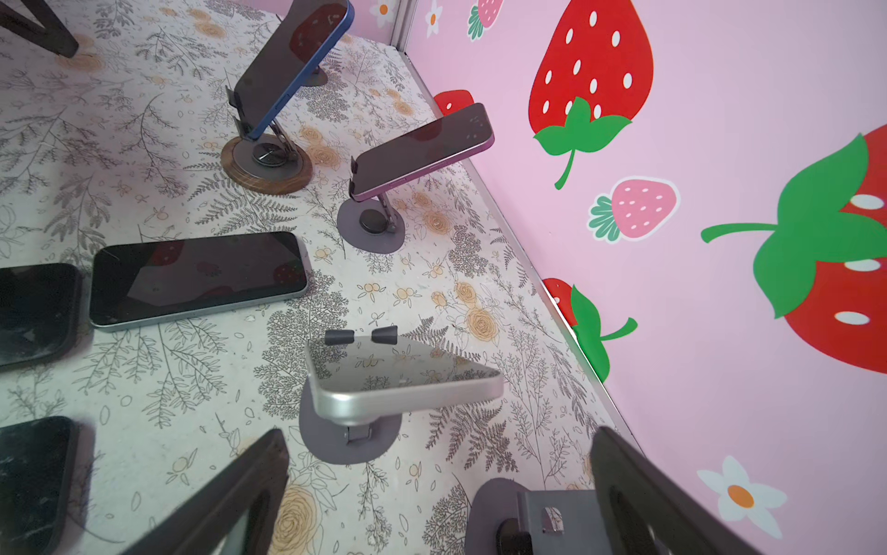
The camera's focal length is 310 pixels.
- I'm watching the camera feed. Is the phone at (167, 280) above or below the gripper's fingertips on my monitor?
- In the shot, the phone at (167, 280) is above the gripper's fingertips.
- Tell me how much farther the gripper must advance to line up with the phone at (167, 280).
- Estimated 16.0 centimetres.
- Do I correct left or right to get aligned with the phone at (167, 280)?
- For the phone at (167, 280), it's left.
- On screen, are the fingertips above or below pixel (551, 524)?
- The fingertips appear above pixel (551, 524) in the image.
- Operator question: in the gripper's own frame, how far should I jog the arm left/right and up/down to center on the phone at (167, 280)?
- You'd move 21.4 centimetres left and 3.3 centimetres down.
